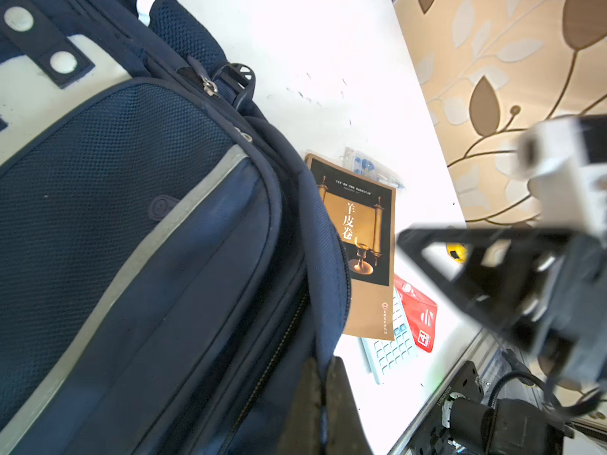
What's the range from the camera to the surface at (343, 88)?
41.7 centimeters
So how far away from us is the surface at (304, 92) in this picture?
37.6 centimeters
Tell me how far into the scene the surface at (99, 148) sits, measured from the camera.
16.5 centimeters
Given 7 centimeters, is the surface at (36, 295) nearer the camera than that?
no
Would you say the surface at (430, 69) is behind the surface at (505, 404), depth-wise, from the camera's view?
yes
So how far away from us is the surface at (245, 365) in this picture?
12.6 centimeters
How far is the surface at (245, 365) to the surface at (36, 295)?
11.9 centimeters
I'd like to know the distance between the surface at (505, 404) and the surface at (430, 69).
62.1 centimeters
